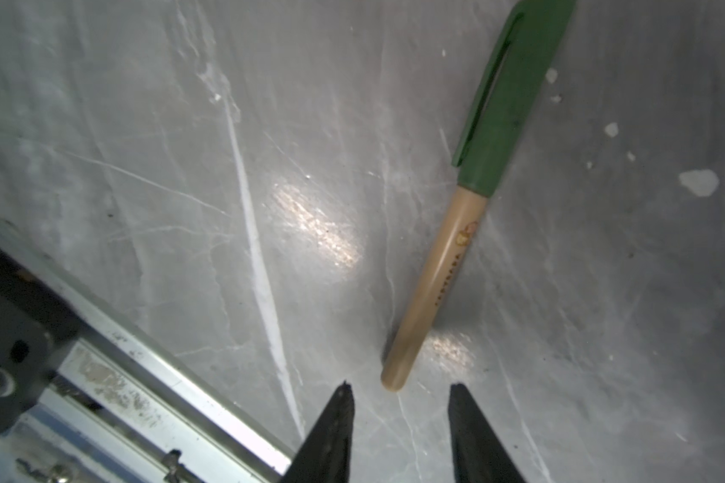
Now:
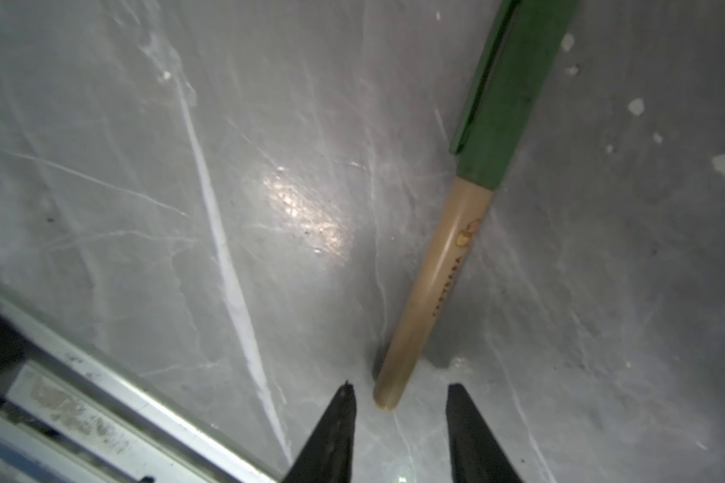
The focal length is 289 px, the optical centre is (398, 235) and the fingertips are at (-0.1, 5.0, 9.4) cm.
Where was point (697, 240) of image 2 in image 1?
[668, 246]
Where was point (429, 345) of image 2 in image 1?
[431, 334]
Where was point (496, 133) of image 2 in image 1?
[491, 150]
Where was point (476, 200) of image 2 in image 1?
[474, 205]
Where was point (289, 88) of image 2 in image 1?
[318, 109]
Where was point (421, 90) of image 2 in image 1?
[429, 113]
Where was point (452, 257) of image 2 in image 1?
[452, 254]
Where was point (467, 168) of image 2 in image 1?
[466, 178]
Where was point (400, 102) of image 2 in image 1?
[411, 123]
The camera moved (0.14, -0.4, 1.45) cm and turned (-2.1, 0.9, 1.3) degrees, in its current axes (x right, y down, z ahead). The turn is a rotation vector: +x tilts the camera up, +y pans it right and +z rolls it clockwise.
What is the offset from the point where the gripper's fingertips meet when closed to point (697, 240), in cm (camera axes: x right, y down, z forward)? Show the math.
In image 1: (668, 246)
Lens distortion: small
With the camera's turn undone = (668, 246) rotated by (2.1, -0.9, -1.3) degrees = (660, 229)
Shift in x = 660 − 697 = -37 px
Pixels from centre = 660 − 398 = 262 px
Depth = (focal length × move right − pixels from centre × move ahead) ÷ shift = (289 × 0.14 − 262 × 1.45) ÷ (-37) = (40.46 − 379.9) ÷ (-37) = -339.44 ÷ (-37) = 9.2 cm
Right of the camera = (x − centre x) × depth ÷ focal length = (697 − 398) × 9.2 ÷ 289 = 9.5 cm
Down from the camera = (y − centre y) × depth ÷ focal length = (240 − 235) × 9.2 ÷ 289 = 0.2 cm
Offset = (right, down, depth) − fingertips = (9.5, 0.2, 9.2) − (-0.1, 5.0, 9.4) = (9.6, -4.8, -0.2) cm
Would closing now pinch that exact spot? no
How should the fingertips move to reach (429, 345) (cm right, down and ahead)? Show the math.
In image 1: (431, 334)
Lens distortion: small
With the camera's turn undone = (431, 334) rotated by (2.1, -0.9, -1.3) degrees = (428, 321)
Shift in y = 321 − 345 = -24 px
Pixels from centre = 321 − 235 = 86 px
Depth = (focal length × move down − pixels from centre × move ahead) ÷ shift = (289 × (-0.4) − 86 × 1.45) ÷ (-24) = (-115.6 − 124.7) ÷ (-24) = -240.3 ÷ (-24) = 10.0 cm
Right of the camera ≈ 1.1 cm
Down from the camera ≈ 3.6 cm
Offset = (right, down, depth) − fingertips = (1.1, 3.6, 10.0) − (-0.1, 5.0, 9.4) = (1.2, -1.4, 0.6) cm
Would closing now pinch that exact spot? maybe
